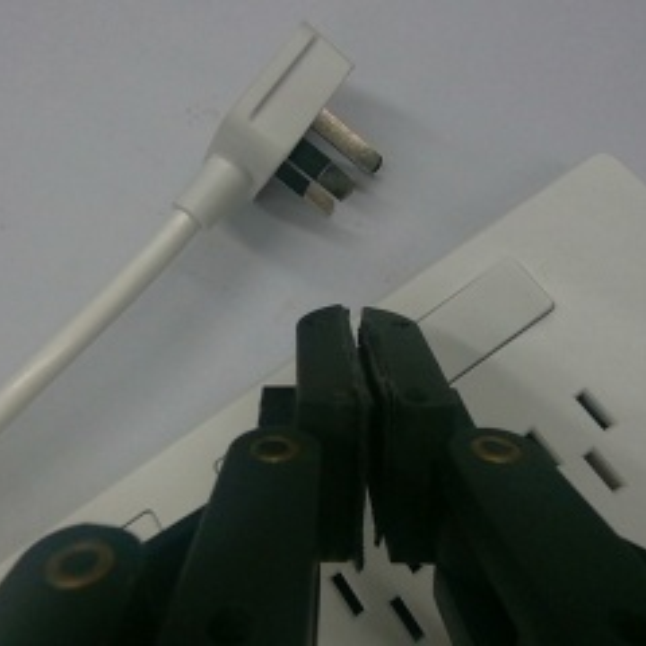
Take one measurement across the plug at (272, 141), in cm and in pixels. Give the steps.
Actual span ≈ 3.2 cm
Endpoints: (233, 108), (338, 197)
Span in the image = √((338 − 233)² + (197 − 108)²) = 138 px
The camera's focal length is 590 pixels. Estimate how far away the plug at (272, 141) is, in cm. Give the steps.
Distance from the camera = focal length × actual span ÷ span in the image = 590 × 3.2 ÷ 138 = 13.7 cm
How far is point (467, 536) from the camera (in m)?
0.064
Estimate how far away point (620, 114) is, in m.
0.156
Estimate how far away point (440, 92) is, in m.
0.165
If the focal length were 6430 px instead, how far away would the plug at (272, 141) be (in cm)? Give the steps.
Distance from the camera = focal length × actual span ÷ span in the image = 6430 × 3.2 ÷ 138 = 149.1 cm
